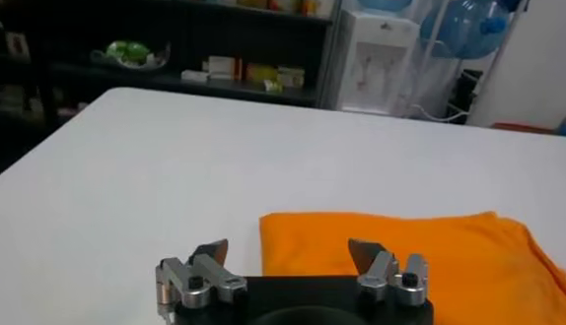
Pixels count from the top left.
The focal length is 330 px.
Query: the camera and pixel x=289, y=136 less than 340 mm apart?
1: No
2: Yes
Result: 1
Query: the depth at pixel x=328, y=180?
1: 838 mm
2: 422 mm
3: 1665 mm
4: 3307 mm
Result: 2
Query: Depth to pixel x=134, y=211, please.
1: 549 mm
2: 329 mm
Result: 2
